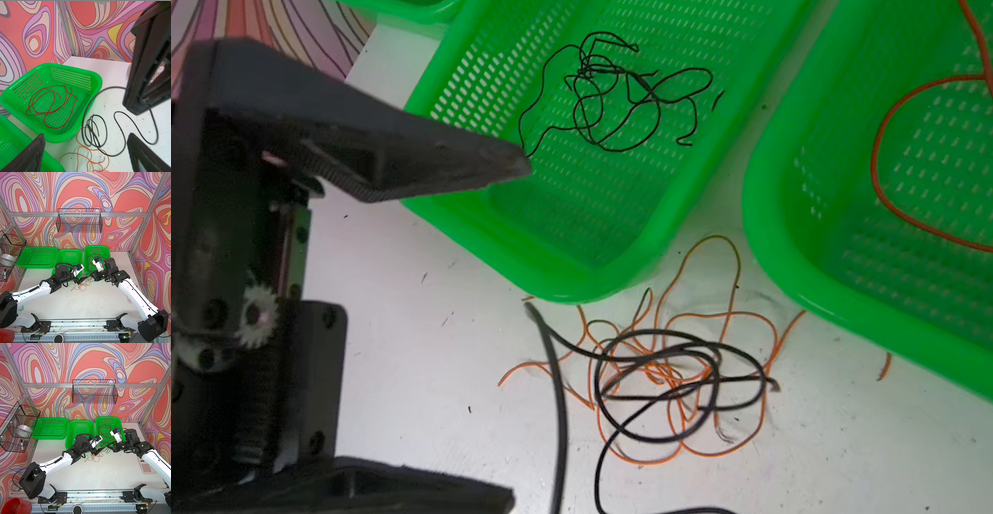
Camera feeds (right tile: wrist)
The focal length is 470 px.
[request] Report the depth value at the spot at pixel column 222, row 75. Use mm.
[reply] about 109 mm
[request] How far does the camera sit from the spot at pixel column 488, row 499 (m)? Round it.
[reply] about 0.11 m
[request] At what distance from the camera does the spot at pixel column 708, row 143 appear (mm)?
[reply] about 273 mm
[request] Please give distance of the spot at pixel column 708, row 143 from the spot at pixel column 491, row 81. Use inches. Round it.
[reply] about 9 in
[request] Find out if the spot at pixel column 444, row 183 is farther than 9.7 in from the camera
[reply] no
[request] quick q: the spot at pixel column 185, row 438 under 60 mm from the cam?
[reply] no
